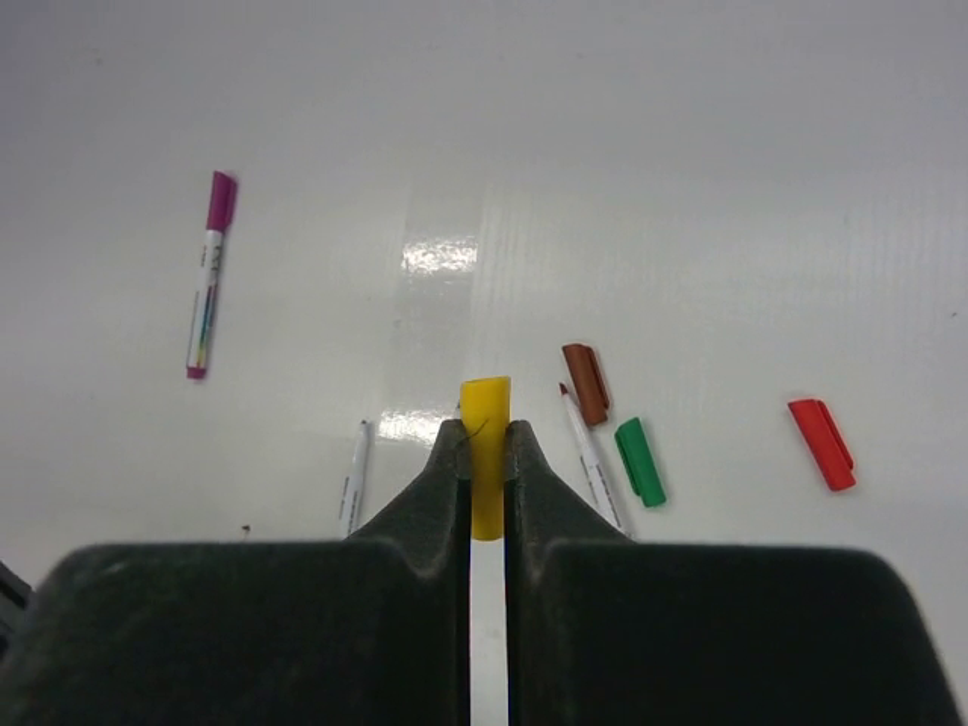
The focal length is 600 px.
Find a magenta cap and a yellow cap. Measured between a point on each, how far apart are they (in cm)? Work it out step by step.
Magenta cap: at (223, 185), depth ≈ 39.6 cm
Yellow cap: at (486, 400), depth ≈ 13.7 cm
Gap in the image plane ≈ 22.3 cm
Depth gap = 39.6 − 13.7 = 25.9 cm
Straight-line distance = √(gap in the image plane² + depth gap²) = √(22.3² + 25.9²) = 34.2 cm
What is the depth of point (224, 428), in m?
0.377
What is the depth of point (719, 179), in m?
0.294
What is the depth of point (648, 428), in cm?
28.9
